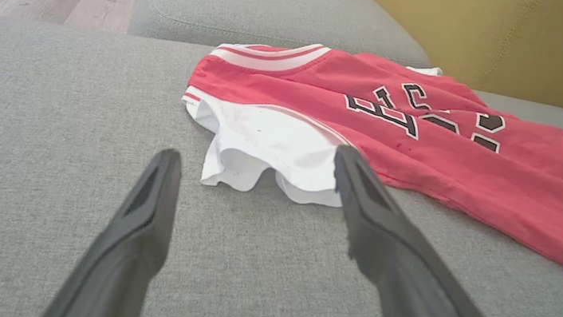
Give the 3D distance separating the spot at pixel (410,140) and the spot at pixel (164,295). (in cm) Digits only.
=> 23.1
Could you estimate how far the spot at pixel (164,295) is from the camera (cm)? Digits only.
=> 20.1
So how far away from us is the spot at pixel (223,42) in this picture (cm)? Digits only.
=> 61.0
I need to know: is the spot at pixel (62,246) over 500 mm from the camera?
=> No
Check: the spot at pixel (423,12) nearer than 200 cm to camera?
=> Yes
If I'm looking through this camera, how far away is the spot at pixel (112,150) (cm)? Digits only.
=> 26.1
